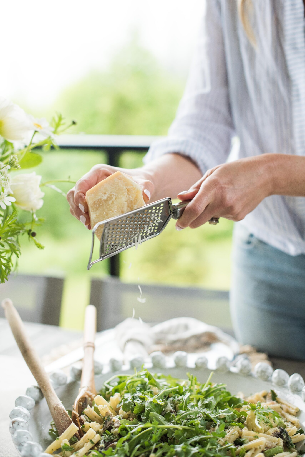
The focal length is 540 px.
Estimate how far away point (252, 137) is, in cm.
113.6
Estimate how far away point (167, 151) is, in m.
1.031
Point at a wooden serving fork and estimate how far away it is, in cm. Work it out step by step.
Position in the image: (37, 367)
Edges: (4, 299), (78, 437)
Span in the image = √((78 - 4)² + (437 - 299)²) = 157 px
Actual span ≈ 23.8 cm
Depth = focal length · actual span / span in the image = 540 · 23.8 / 157 = 81.9 cm
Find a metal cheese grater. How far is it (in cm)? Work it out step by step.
Position in the image: (136, 227)
Edges: (91, 247), (189, 202)
Span in the image = √((189 - 91)² + (247 - 202)²) = 108 px
Actual span ≈ 14.7 cm
Depth = focal length · actual span / span in the image = 540 · 14.7 / 108 = 73.5 cm
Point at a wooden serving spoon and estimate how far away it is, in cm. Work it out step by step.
Position in the image: (87, 368)
Edges: (80, 434), (92, 304)
Span in the image = √((92 - 80)² + (434 - 304)²) = 131 px
Actual span ≈ 20.5 cm
Depth = focal length · actual span / span in the image = 540 · 20.5 / 131 = 84.5 cm
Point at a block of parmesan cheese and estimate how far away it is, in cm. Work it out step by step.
Position in the image: (113, 198)
Edges: (89, 215), (135, 182)
Span in the image = √((135 - 89)² + (215 - 182)²) = 57 px
Actual span ≈ 7.9 cm
Depth = focal length · actual span / span in the image = 540 · 7.9 / 57 = 74.8 cm
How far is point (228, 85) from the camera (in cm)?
115.1
